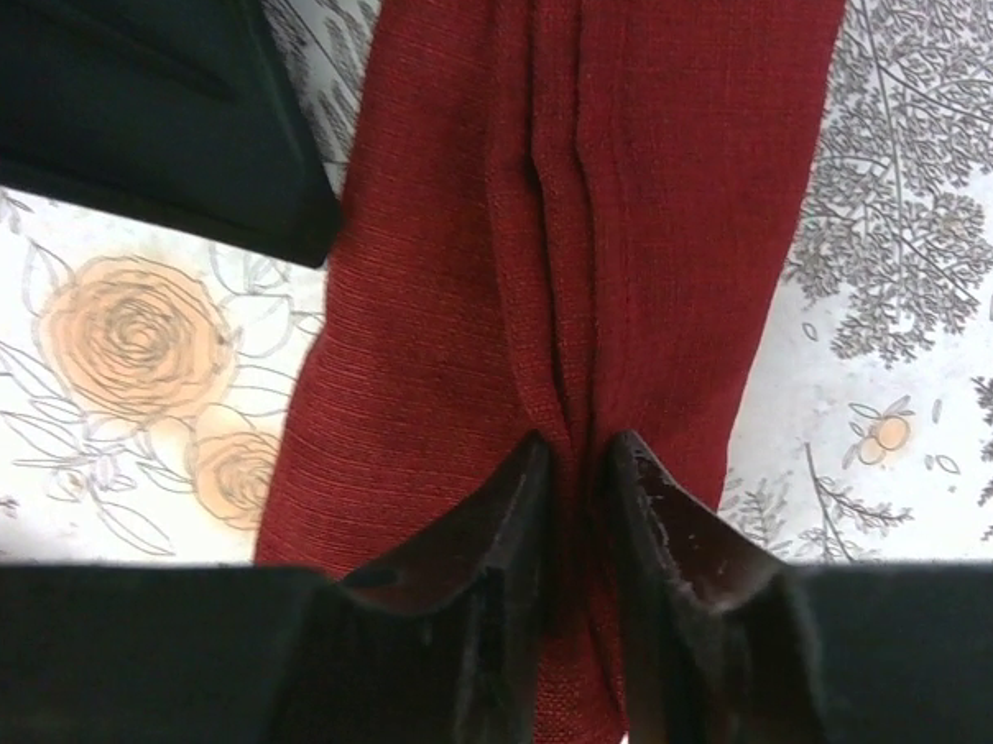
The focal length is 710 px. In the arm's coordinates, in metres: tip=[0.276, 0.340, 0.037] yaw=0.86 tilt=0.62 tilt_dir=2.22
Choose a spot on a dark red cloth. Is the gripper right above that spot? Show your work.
Dark red cloth: at (594, 87)
Where the gripper would land: (580, 445)
Offset right in the picture ~ 0.007 m
Offset up in the picture ~ 0.072 m
Picture right, in the arm's axes = (cos(yaw), sin(yaw)) = (cos(0.86), sin(0.86)) = (0.652, 0.758)
Picture up, in the arm's axes = (-sin(yaw), cos(yaw)) = (-0.758, 0.652)
Move = offset right * picture right + offset up * picture up = 0.007 * (0.652, 0.758) + 0.072 * (-0.758, 0.652) = (-0.050, 0.052) m
Target = tip + move = (0.276, 0.340) + (-0.050, 0.052) = (0.226, 0.392) m
Length of the move = sqrt((-0.050)**2 + 0.052**2) = 0.072 m
Lined up (within 0.02 m)? 0.072 >= 0.02, so no
